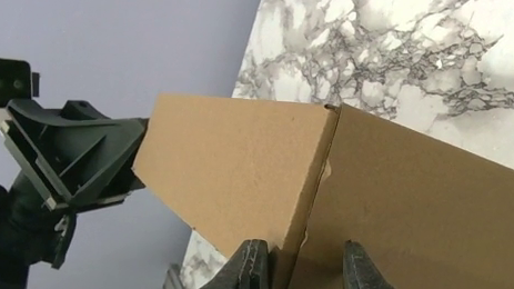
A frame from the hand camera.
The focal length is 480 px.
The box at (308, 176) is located 0.024 m from the end effector's fingertips.
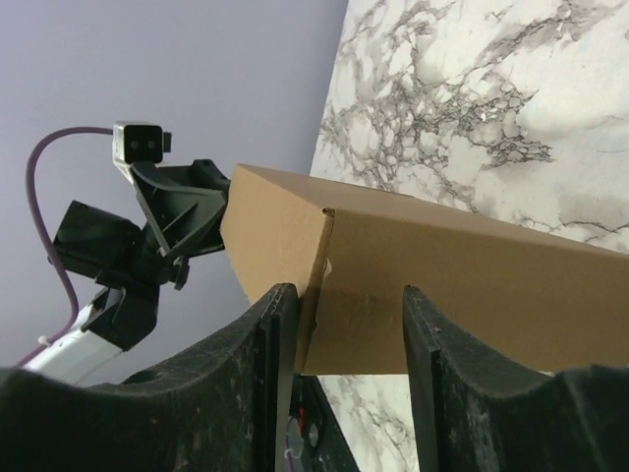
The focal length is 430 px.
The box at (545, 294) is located 0.092 m from the end effector's fingertips.
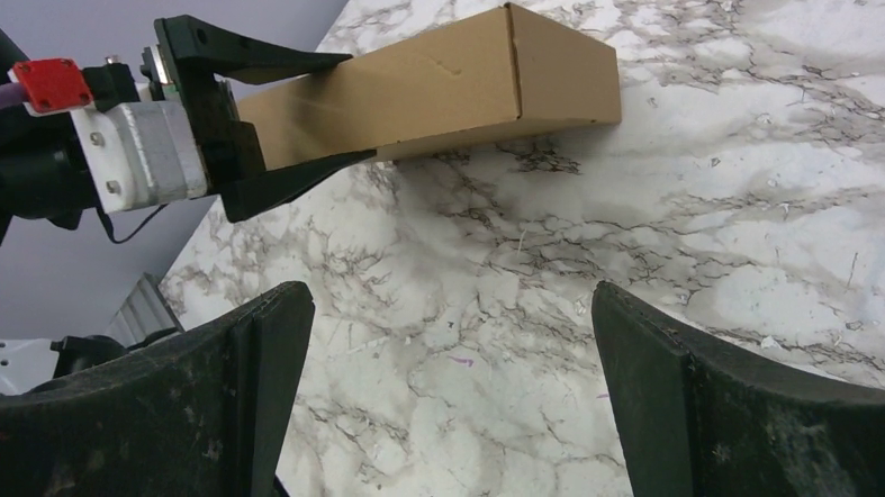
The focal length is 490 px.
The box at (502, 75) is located 0.152 m from the end effector's fingertips.
